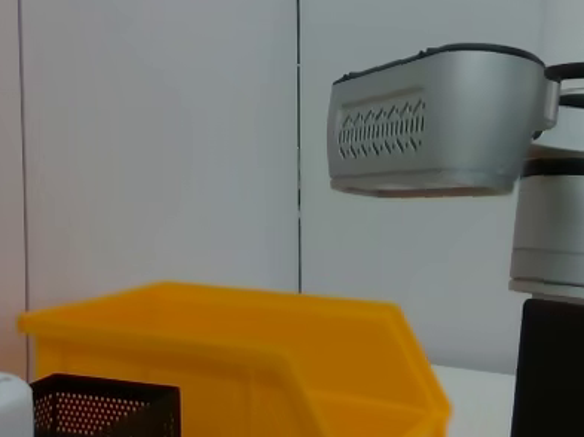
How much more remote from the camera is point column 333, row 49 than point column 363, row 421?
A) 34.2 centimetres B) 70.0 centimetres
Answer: A
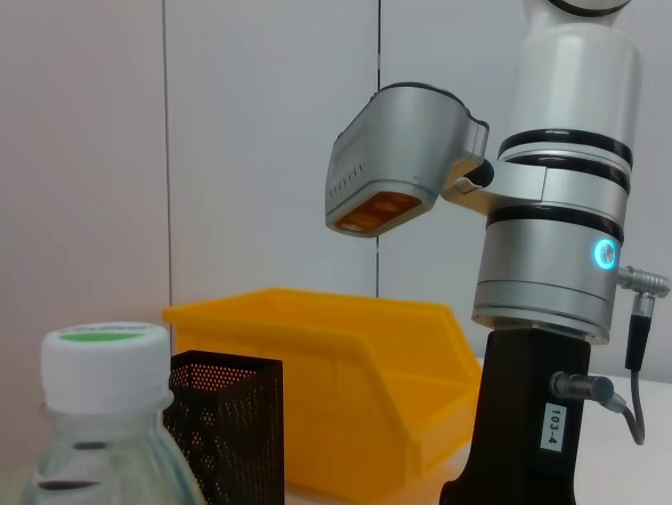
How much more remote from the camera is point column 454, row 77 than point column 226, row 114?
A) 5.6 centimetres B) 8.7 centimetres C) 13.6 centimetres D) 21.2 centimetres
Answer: D
